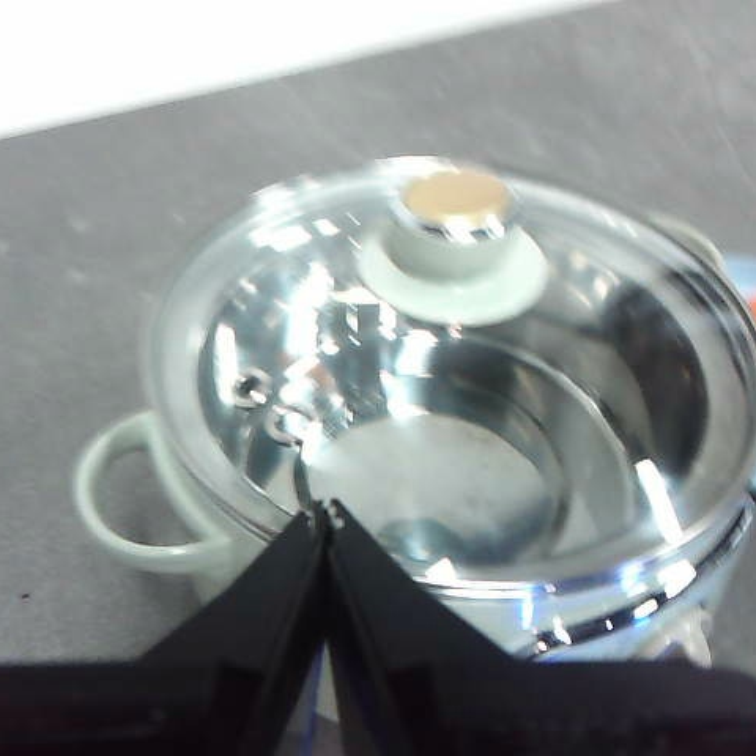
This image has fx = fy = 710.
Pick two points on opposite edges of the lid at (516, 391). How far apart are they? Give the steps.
Physical size ≈ 23.1 cm
Edge pixels: (171, 290), (755, 462)
Size in the image = √((755 − 171)² + (462 − 290)²) = 609 px
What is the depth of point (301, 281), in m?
0.353
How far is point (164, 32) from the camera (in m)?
0.728
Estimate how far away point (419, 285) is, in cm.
25.2
